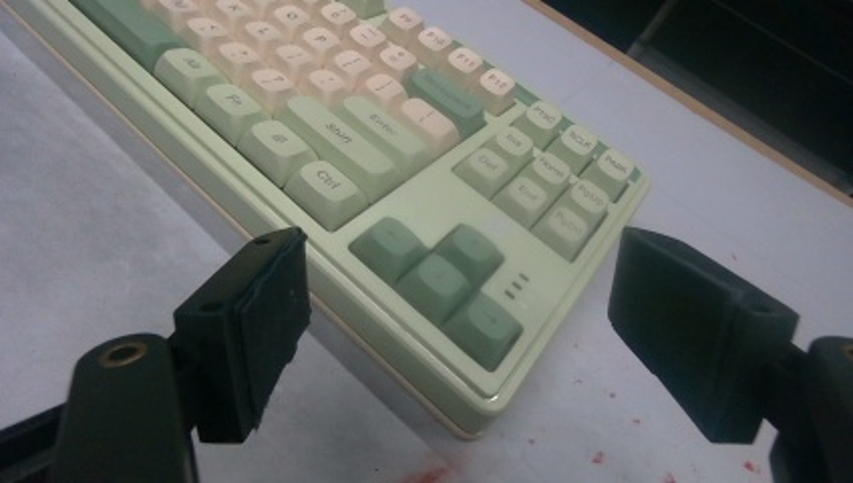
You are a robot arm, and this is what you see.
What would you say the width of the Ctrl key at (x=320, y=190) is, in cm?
around 2.2cm
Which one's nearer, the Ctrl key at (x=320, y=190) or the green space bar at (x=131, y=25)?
the Ctrl key
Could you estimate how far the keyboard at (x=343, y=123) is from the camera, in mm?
around 161mm
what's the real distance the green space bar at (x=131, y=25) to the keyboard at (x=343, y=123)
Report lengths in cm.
around 8.7cm
